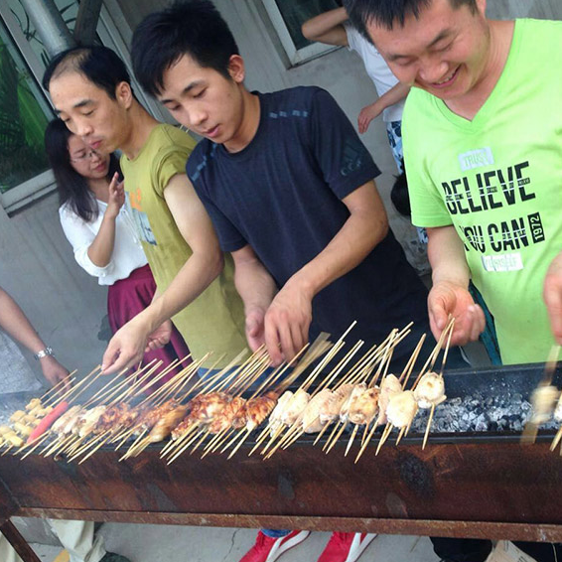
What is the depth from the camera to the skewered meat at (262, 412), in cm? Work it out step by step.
Edges: (245, 426), (279, 394)
Real size parallel to the image plane ≈ 18.2 cm
Apparent size = sqrt((279 - 245)^2 + (426 - 394)^2) = 47 px
Focal length ≈ 700 px
Depth = focal length * real size / apparent size = 700 * 18.2 / 47 = 271.1 cm
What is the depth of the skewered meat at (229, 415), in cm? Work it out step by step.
Edges: (243, 399), (216, 432)
Real size parallel to the image plane ≈ 17.0 cm
Apparent size = sqrt((243 - 216)^2 + (432 - 399)^2) = 43 px
Depth = focal length * real size / apparent size = 700 * 17.0 / 43 = 276.7 cm
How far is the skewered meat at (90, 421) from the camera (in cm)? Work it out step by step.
Edges: (101, 405), (82, 437)
Real size parallel to the image plane ≈ 17.3 cm
Apparent size = sqrt((101 - 82)^2 + (437 - 405)^2) = 37 px
Depth = focal length * real size / apparent size = 700 * 17.3 / 37 = 327.3 cm
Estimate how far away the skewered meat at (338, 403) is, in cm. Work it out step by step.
Edges: (344, 384), (325, 424)
Real size parallel to the image plane ≈ 15.9 cm
Apparent size = sqrt((344 - 325)^2 + (424 - 384)^2) = 44 px
Depth = focal length * real size / apparent size = 700 * 15.9 / 44 = 253.0 cm
